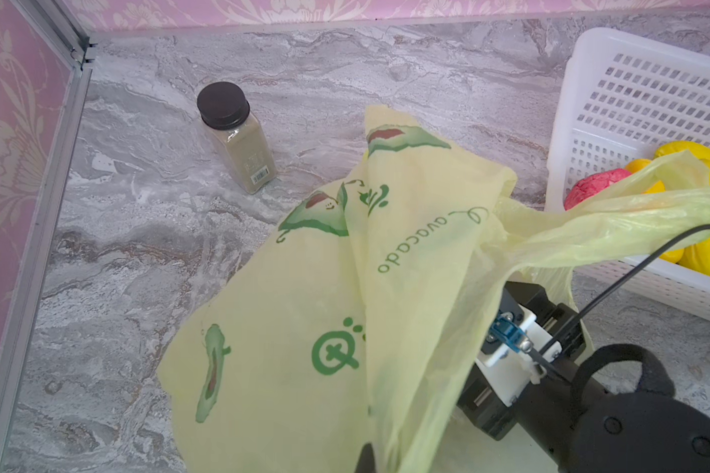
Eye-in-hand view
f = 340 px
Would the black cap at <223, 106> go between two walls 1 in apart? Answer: No.
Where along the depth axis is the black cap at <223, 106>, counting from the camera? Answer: 11.9 in.
